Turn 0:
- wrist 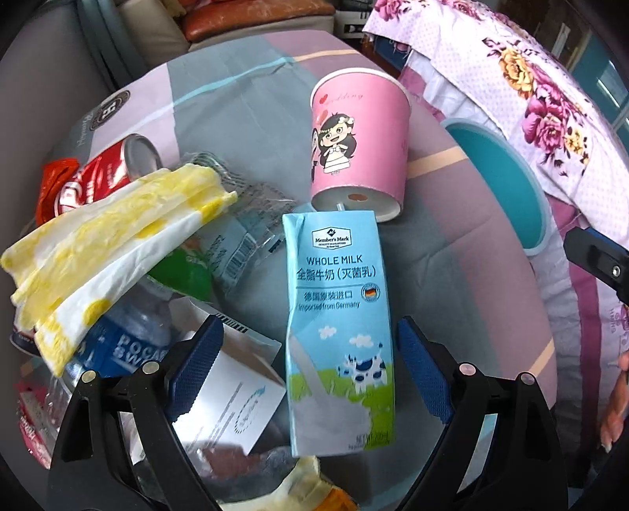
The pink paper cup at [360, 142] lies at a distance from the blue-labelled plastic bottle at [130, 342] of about 6 inches.
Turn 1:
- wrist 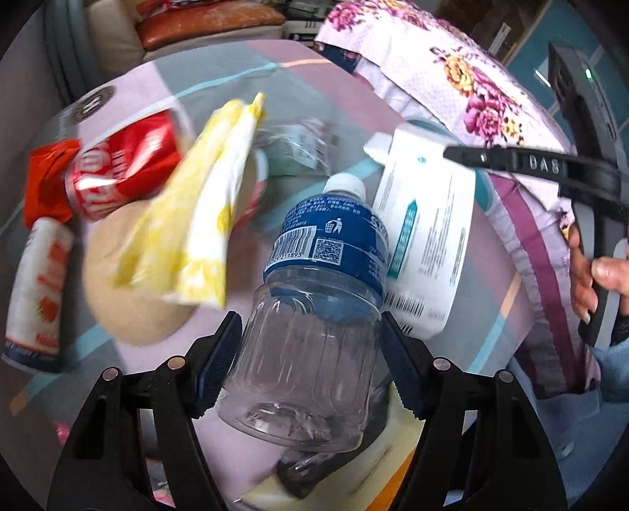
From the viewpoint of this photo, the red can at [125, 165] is 5 inches away.
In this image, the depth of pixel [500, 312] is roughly 8 inches.
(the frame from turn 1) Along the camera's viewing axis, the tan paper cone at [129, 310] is 4 inches out.
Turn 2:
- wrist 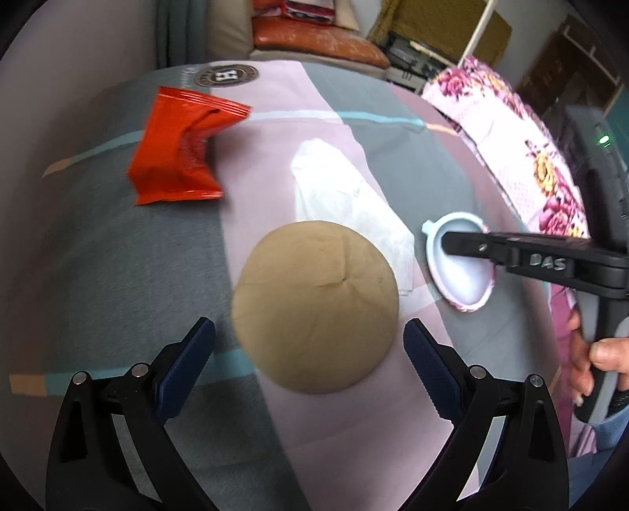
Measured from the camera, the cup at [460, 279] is 6 inches away.
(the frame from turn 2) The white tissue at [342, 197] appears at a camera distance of 7 inches.
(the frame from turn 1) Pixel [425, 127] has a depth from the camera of 16 inches.
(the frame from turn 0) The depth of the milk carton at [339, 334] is 4 inches.
